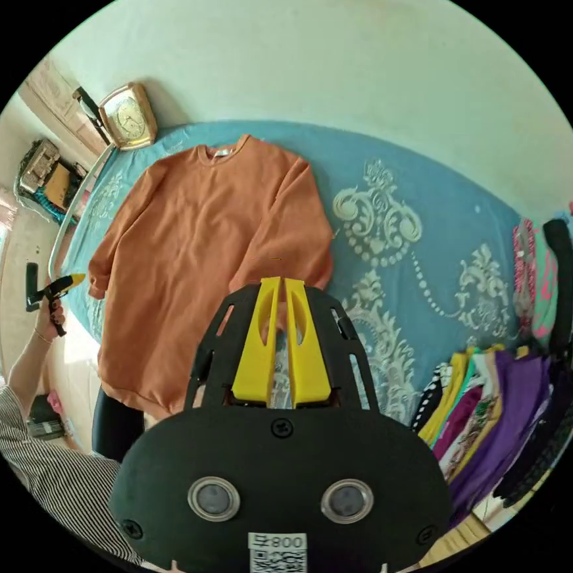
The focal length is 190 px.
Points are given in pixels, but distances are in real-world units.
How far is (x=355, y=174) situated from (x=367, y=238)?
244mm

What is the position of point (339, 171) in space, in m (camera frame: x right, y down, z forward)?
(0.177, -0.380, 0.528)

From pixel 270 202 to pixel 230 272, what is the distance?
0.23m

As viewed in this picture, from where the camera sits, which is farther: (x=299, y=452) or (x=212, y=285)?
(x=212, y=285)

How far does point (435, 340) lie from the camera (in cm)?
39.1

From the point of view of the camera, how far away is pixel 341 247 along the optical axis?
1.557 ft

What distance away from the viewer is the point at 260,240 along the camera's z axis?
0.45 metres

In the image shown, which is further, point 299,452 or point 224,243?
point 224,243

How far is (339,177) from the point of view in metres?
0.52

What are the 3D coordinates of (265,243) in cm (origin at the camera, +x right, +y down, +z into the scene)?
(-5.1, -10.3, 43.6)

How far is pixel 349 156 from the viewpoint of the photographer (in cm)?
54.0

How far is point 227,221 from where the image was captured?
506 millimetres

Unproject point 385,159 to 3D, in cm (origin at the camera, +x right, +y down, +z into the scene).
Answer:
(36.6, -46.6, 52.7)

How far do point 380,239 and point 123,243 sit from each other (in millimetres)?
895

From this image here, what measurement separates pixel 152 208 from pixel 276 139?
0.55 m

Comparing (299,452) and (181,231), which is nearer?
(299,452)

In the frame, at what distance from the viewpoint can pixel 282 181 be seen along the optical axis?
0.51 metres

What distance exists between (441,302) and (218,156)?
0.92 meters

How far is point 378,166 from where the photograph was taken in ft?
1.71

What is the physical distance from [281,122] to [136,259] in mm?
805

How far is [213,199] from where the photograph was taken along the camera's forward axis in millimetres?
539
